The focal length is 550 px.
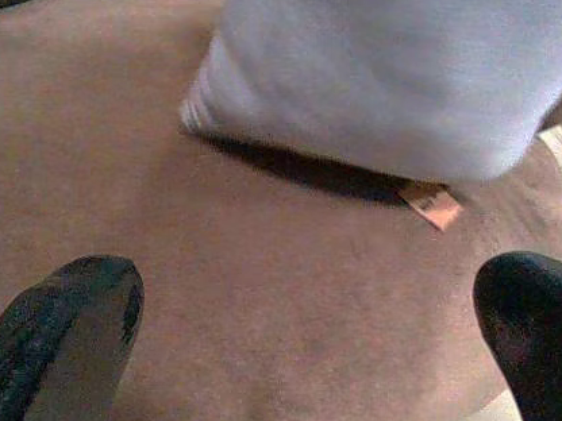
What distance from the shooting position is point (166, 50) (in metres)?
0.552

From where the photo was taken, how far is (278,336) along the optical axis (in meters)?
0.391

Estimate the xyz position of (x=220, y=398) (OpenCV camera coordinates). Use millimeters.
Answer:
(-40, 126, 361)

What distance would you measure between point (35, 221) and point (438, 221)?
1.105ft

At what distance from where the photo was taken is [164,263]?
0.388 meters

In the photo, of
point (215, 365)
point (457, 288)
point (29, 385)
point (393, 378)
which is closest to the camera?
point (29, 385)

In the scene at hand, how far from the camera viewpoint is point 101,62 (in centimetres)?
51.8

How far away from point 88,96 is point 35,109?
4.6cm

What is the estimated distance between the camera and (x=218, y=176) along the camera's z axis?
449mm

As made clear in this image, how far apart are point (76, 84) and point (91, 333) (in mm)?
458

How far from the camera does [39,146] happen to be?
43.0cm

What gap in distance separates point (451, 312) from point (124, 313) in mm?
408

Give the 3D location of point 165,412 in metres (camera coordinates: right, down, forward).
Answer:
(-0.074, 0.130, 0.348)

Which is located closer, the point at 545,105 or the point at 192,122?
the point at 545,105

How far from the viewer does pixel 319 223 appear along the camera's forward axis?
17.79 inches

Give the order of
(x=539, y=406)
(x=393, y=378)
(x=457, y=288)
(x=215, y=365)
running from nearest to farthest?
(x=539, y=406) < (x=215, y=365) < (x=393, y=378) < (x=457, y=288)

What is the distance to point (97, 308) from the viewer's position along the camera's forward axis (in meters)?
0.080

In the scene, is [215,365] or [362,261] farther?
[362,261]

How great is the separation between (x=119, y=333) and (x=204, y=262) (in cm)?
30.8

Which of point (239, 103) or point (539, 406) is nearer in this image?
point (539, 406)

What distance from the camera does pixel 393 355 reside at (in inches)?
16.59

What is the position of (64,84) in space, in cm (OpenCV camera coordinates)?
(-19.2, -11.1, 48.6)

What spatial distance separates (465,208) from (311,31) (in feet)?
0.831
